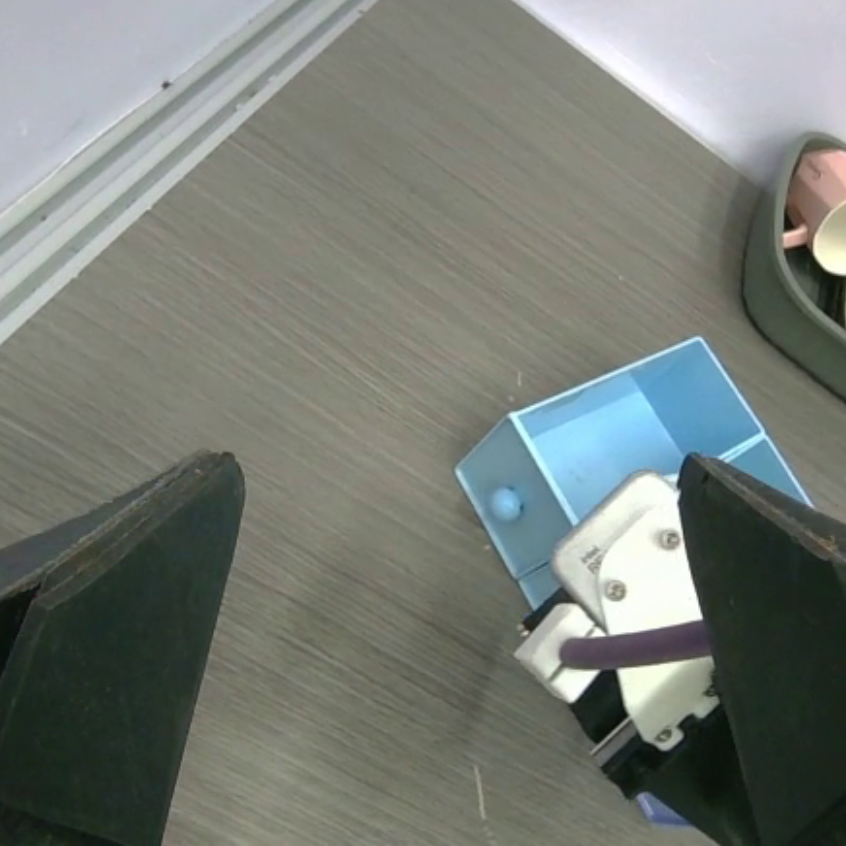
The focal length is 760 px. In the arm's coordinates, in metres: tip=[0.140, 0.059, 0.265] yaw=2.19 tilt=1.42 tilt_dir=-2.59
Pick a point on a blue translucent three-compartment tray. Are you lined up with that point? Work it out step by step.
Blue translucent three-compartment tray: at (670, 420)
Going straight down, the gripper lands at: (230, 679)
Error right in the picture ≈ 0.263 m
Error up in the picture ≈ 0.182 m
Picture right, in the arm's axes = (cos(yaw), sin(yaw)) = (cos(2.19), sin(2.19)) = (-0.580, 0.814)
Picture up, in the arm's axes = (-sin(yaw), cos(yaw)) = (-0.814, -0.580)
Move = error right × picture right + error up × picture up = 0.263 × (-0.580, 0.814) + 0.182 × (-0.814, -0.580) = (-0.301, 0.109) m
New position = tip + move = (0.140, 0.059) + (-0.301, 0.109) = (-0.161, 0.168) m
Length of the move = √((-0.301)² + 0.109²) = 0.320 m
Lined up (within 0.02 m)? 0.320 ≥ 0.02, so no
